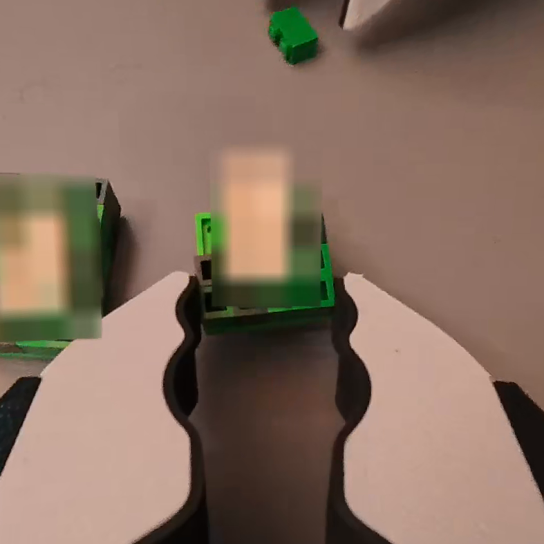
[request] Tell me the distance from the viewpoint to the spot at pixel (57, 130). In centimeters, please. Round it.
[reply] ~18 centimeters
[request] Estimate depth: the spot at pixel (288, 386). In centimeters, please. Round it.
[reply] ~15 centimeters
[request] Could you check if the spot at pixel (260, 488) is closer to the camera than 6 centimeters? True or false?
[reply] False
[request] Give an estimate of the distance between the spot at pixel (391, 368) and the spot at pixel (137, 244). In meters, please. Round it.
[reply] ~0.10 meters
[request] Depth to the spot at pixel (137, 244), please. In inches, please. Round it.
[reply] ~7 inches
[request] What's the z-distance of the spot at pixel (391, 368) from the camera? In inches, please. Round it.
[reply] ~4 inches
